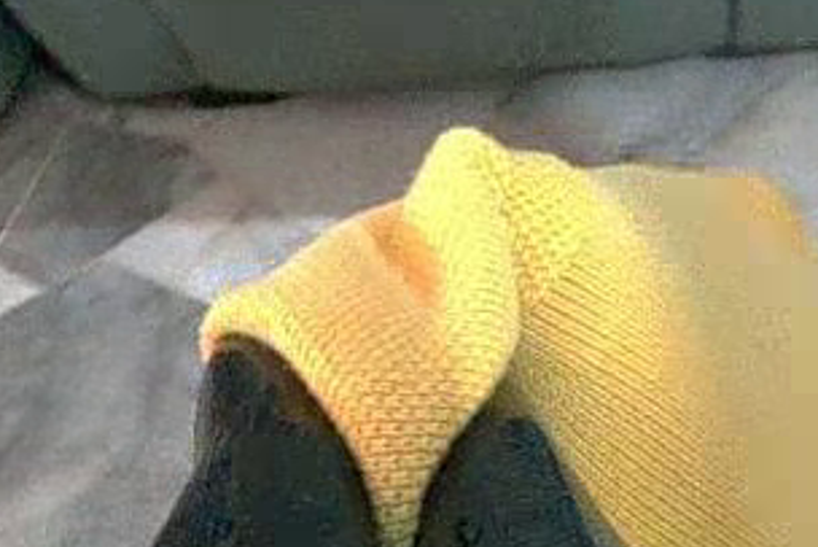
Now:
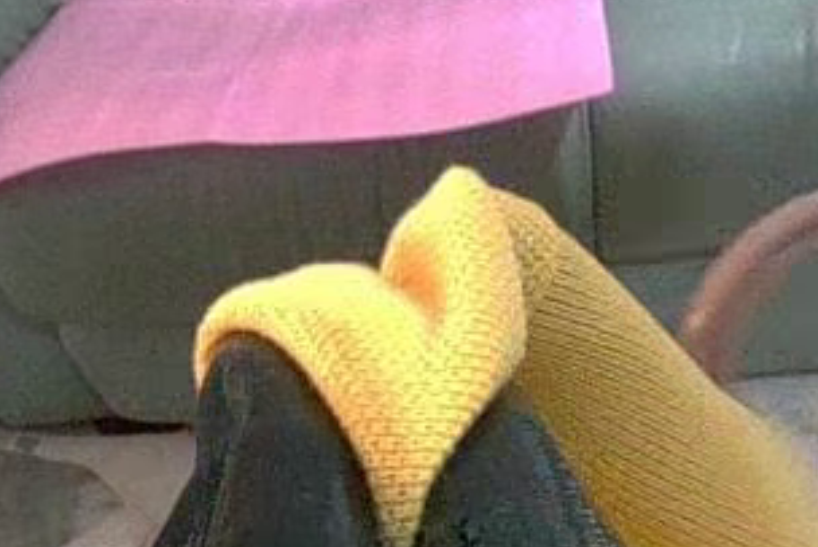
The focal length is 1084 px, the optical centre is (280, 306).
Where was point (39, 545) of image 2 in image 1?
[136, 215]
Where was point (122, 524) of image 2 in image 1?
[216, 196]
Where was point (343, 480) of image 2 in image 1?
on the gripper
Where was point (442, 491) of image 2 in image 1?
on the gripper
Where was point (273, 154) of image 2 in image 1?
out of view
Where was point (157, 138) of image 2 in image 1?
out of view
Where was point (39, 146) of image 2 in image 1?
out of view
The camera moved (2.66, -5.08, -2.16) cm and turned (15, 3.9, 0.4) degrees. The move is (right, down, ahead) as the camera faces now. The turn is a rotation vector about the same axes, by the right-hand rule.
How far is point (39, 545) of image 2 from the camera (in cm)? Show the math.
Match in image 1: (136, 215)
Lens distortion: small
With the camera's turn undone = (136, 215) rotated by (-15, -3.9, -0.4) degrees = (58, 503)
Shift in y = 503 - 545 = -42 px
Pixels from centre = 503 - 306 = 197 px
Depth = (focal length · move down - pixels from centre · move ahead) / shift = (1084 · (-5.08) - 197 · (-2.16)) / (-42) = (-5506.72 - (-425.52)) / (-42) = -5081.2 / (-42) = 121.0 cm
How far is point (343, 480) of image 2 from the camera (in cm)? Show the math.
Match in image 1: it moves with the camera, so can't triangulate
Depth by eye ≈ 6.9 cm
